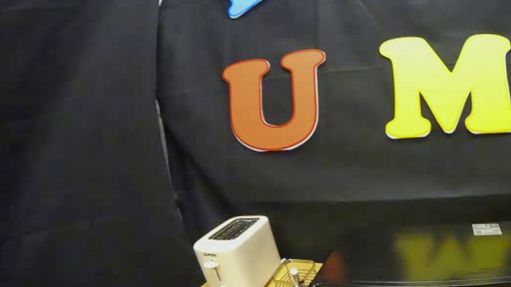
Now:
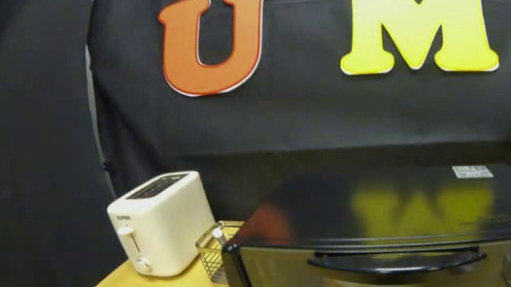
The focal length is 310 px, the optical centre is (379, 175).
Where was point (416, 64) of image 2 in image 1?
[449, 128]
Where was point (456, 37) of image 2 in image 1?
[483, 102]
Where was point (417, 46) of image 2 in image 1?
[450, 112]
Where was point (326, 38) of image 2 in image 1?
[373, 104]
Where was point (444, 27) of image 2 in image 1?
[473, 93]
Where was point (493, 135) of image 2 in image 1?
out of view
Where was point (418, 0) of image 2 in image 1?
[450, 68]
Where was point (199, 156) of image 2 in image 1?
[266, 202]
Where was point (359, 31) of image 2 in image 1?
[401, 99]
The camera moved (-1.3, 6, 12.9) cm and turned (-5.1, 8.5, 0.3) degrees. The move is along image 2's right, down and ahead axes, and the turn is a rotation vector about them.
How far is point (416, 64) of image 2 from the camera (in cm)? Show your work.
In image 1: (449, 128)
Lens distortion: too large to triangulate
Estimated depth ~ 57.1 cm
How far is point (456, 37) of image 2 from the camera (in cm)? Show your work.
In image 1: (483, 102)
Lens distortion: too large to triangulate
Estimated depth ~ 56.0 cm
